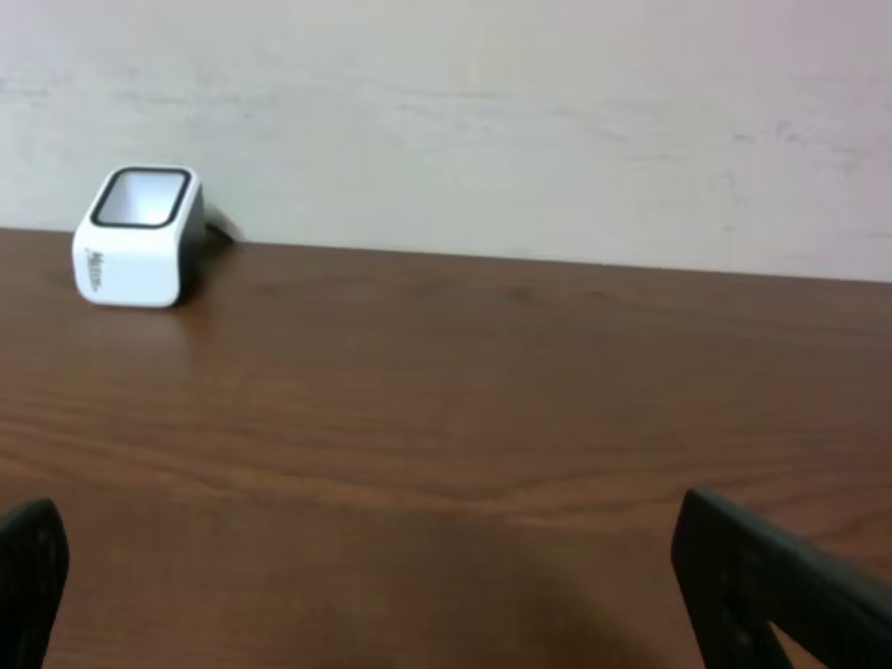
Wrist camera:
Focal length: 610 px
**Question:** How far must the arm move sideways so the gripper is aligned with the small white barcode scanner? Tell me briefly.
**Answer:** Estimate: 17.7cm to the left.

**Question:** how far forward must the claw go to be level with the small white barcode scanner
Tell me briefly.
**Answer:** Approximately 39.0cm.

